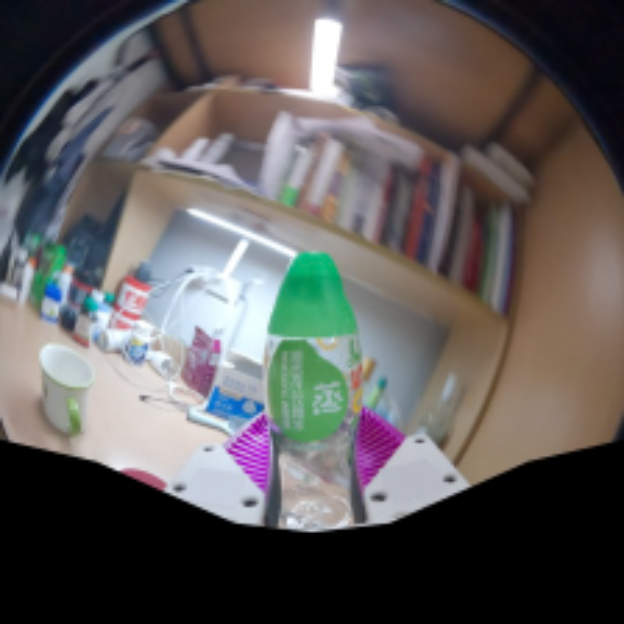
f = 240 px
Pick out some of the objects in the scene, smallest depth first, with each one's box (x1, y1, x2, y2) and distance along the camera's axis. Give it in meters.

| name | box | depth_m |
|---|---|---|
| red round object | [123, 468, 167, 490] | 0.184 |
| book | [426, 153, 460, 273] | 0.423 |
| book | [418, 162, 440, 265] | 0.432 |
| book | [490, 203, 510, 312] | 0.437 |
| book | [448, 187, 474, 284] | 0.438 |
| book | [304, 136, 345, 214] | 0.447 |
| book | [320, 150, 351, 223] | 0.451 |
| book | [404, 156, 432, 259] | 0.453 |
| book | [295, 134, 332, 209] | 0.455 |
| book | [382, 167, 415, 254] | 0.461 |
| book | [337, 150, 362, 231] | 0.466 |
| book | [479, 206, 499, 304] | 0.468 |
| book | [362, 159, 390, 242] | 0.472 |
| book | [279, 145, 315, 206] | 0.476 |

